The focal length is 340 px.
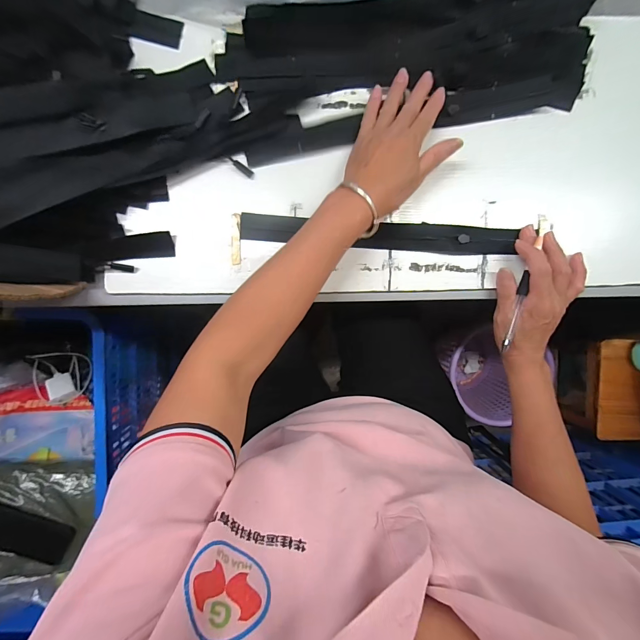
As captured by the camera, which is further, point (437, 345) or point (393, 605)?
point (437, 345)

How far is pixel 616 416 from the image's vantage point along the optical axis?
0.728m

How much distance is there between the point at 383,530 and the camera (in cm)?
23.5

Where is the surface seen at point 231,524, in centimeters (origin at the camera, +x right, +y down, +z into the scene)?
(-5.4, 12.4, 20.2)

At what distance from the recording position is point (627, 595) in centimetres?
19.3

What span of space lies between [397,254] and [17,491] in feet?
2.695

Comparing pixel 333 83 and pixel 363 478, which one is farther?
pixel 333 83

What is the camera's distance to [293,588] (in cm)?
18.1

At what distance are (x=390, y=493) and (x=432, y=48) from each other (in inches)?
17.60

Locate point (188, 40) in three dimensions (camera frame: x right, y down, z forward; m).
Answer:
(-0.149, -0.318, 0.381)

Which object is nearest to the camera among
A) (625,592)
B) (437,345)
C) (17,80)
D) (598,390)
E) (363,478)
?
(625,592)

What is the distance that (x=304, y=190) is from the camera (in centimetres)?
39.4

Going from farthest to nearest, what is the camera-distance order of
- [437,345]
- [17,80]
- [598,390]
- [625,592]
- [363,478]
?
[437,345]
[598,390]
[17,80]
[363,478]
[625,592]

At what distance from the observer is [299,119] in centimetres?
38.5

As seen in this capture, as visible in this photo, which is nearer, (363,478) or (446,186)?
(363,478)

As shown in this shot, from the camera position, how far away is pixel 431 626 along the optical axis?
0.575 feet

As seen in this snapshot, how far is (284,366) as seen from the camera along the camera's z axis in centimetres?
59.5

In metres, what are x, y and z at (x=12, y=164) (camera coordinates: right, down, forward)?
(-0.293, -0.149, 0.320)

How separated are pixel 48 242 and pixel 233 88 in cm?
26.7

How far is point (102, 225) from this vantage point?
381mm

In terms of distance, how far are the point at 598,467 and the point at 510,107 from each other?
36.59 inches

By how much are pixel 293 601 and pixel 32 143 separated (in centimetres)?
44.1

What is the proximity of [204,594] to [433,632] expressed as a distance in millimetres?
118
